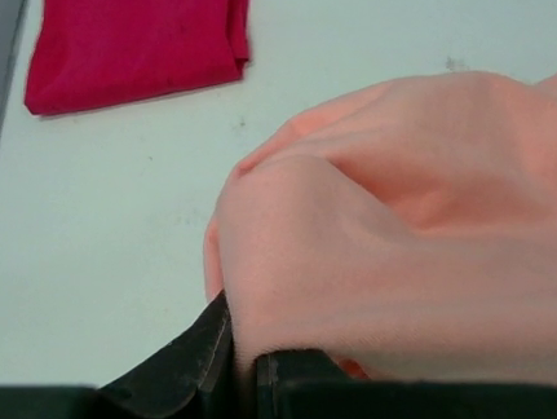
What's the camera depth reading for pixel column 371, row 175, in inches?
8.6 in
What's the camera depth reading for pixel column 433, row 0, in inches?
18.6 in
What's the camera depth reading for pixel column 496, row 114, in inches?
9.0 in
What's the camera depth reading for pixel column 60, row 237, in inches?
19.2 in
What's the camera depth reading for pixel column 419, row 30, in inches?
18.2 in
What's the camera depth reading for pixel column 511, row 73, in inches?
16.6 in
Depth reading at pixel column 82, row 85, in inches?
20.4 in
